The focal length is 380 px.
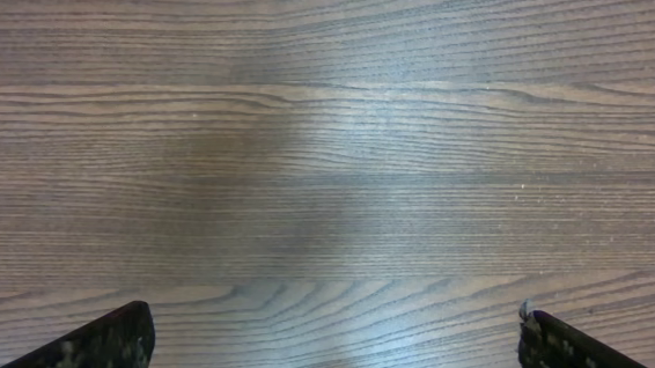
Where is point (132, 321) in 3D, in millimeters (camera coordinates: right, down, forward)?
(-45, 32, 87)

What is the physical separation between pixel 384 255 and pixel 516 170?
0.430ft

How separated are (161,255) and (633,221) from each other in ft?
1.329

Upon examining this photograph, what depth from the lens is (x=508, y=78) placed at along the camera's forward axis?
29.8 cm

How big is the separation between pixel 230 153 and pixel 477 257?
223 mm

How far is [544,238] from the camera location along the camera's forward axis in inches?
12.46

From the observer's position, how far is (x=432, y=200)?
30.9cm

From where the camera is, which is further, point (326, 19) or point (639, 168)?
point (639, 168)

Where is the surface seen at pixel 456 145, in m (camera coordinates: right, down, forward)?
(0.105, -0.032, 0.304)

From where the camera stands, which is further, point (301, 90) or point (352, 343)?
point (352, 343)

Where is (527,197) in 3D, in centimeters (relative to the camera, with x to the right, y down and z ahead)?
(16.9, 1.1, 31.1)

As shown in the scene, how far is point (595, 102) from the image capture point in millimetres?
302

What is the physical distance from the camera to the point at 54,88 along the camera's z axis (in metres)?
0.290

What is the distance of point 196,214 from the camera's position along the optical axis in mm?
305

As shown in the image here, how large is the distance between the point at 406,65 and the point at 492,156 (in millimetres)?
103

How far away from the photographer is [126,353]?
3.33 inches

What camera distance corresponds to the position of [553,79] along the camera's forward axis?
299 mm

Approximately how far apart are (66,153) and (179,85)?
103mm

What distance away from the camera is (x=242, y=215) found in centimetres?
30.7

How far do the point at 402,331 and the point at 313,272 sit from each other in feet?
0.314

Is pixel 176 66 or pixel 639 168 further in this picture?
pixel 639 168
